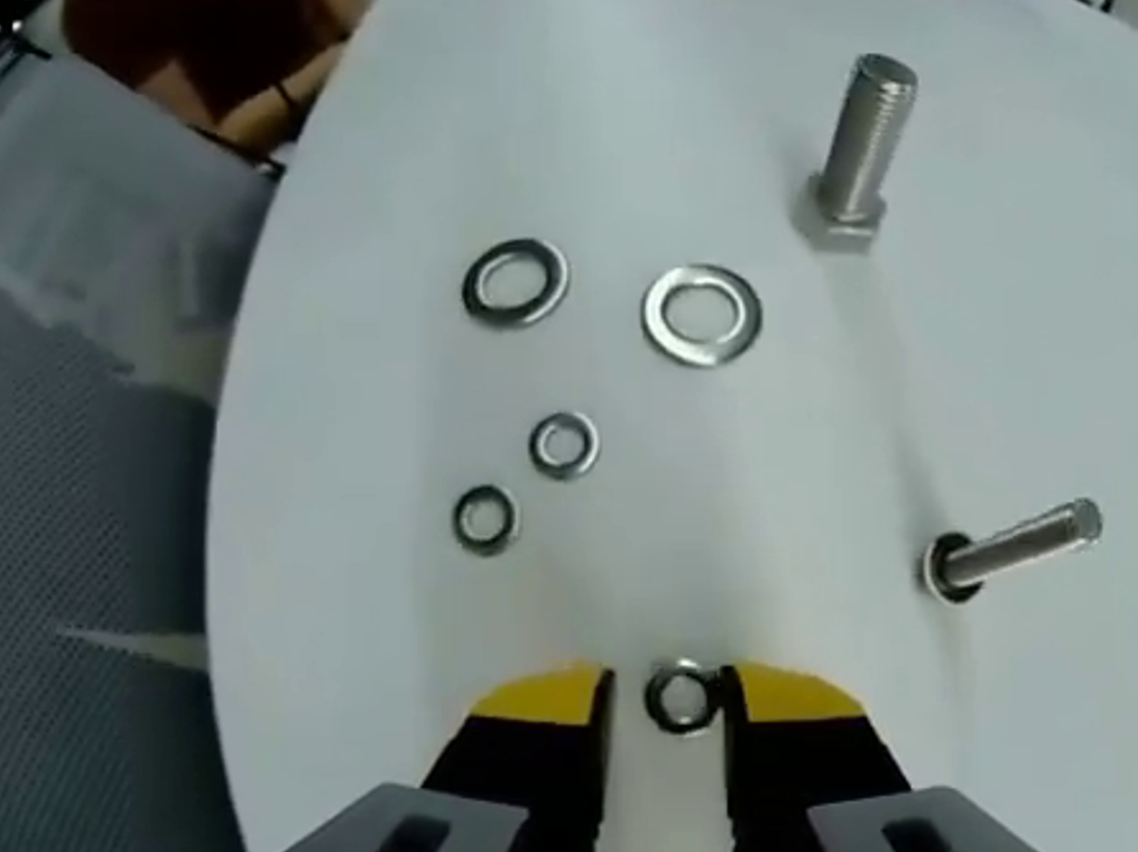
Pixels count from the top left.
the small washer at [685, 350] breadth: 3.5 cm.
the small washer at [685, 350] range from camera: 15.6 cm.
